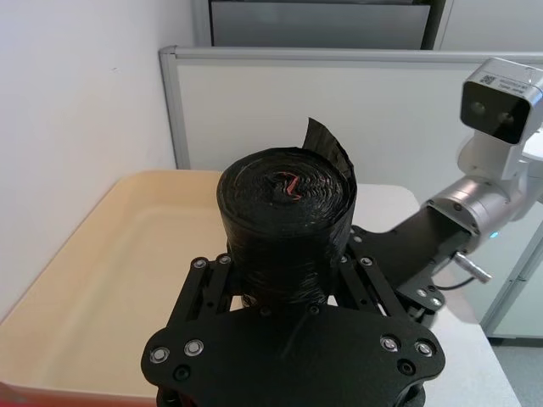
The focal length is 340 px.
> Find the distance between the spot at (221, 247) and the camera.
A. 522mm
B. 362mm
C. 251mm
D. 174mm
A
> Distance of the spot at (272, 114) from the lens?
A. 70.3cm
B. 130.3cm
A
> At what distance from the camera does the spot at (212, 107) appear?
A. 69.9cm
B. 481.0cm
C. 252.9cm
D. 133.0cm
A
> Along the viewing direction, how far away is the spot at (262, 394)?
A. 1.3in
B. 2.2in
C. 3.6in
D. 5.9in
C
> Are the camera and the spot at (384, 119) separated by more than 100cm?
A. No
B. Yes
A
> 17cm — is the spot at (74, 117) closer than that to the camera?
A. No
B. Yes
A
